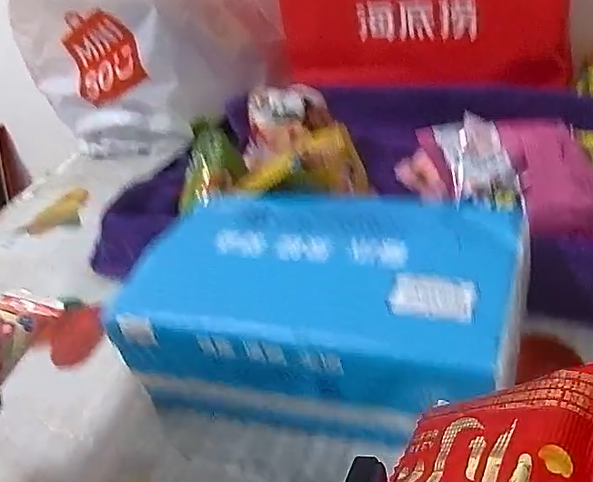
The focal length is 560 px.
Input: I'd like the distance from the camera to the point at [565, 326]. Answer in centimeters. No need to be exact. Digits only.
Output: 22
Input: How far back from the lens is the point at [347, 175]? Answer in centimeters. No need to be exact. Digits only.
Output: 28
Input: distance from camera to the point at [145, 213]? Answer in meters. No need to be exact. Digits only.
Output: 0.35
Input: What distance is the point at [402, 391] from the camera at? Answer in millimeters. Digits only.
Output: 167
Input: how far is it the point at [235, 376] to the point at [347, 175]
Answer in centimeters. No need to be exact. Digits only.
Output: 13
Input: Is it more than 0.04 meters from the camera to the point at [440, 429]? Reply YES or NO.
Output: YES
